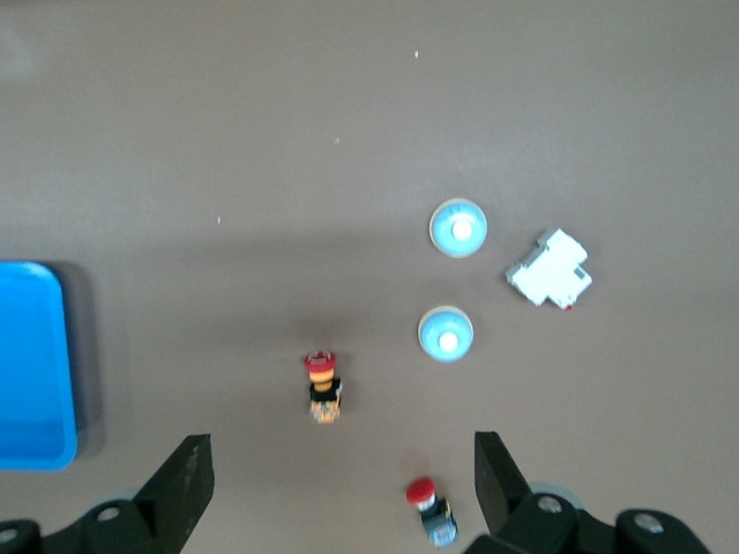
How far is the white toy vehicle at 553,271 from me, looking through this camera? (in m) 0.481 m
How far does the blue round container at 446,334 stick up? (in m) 0.031 m
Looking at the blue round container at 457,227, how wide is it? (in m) 0.063 m
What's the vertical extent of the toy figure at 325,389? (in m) 0.030 m
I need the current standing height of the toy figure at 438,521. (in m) 0.031 m
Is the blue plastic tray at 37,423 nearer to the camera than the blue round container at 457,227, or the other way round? The blue round container
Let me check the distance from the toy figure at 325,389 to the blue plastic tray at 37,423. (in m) 0.391 m
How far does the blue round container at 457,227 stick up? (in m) 0.040 m
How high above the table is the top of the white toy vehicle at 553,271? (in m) 0.035 m
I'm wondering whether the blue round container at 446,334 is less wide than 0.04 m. No
